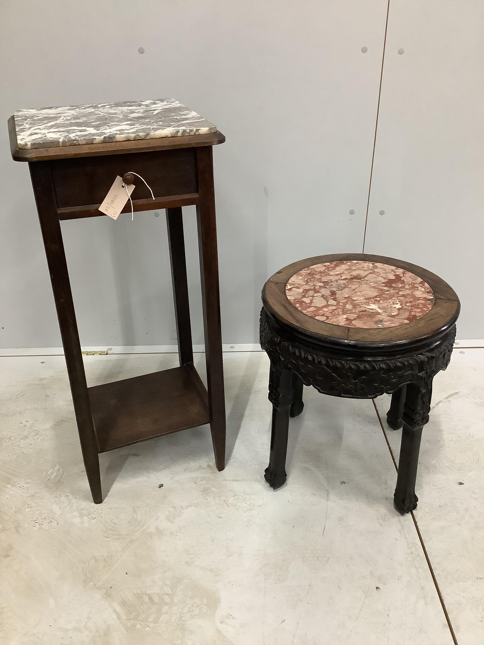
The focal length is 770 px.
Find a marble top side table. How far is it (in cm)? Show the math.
Pixel: (79, 193)
Edges: (108, 103), (157, 435)
Size in the image = sqrt((157 - 108)**2 + (435 - 103)**2) = 336 px
Actual size ~ 59.6 cm
Distance = focal length * actual size / size in the image = 770 * 59.6 / 336 = 136.6 cm
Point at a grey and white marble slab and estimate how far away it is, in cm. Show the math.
Pixel: (107, 124)
Edges: (16, 127), (210, 122)
Size in the image = sqrt((210 - 16)**2 + (127 - 122)**2) = 194 px
Actual size ~ 34.0 cm
Distance = focal length * actual size / size in the image = 770 * 34.0 / 194 = 134.9 cm
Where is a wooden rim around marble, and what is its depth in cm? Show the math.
Pixel: (107, 146)
Edges: (10, 150), (223, 140)
Size in the image = sqrt((223 - 10)**2 + (150 - 140)**2) = 213 px
Actual size ~ 34.9 cm
Distance = focal length * actual size / size in the image = 770 * 34.9 / 213 = 126.2 cm
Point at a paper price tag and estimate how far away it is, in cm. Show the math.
Pixel: (116, 198)
Edges: (107, 215), (124, 184)
Size in the image = sqrt((124 - 107)**2 + (215 - 184)**2) = 35 px
Actual size ~ 6.0 cm
Distance = focal length * actual size / size in the image = 770 * 6.0 / 35 = 132.0 cm
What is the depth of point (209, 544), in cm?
146.6
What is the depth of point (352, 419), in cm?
179.2
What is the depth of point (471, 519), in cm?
150.5
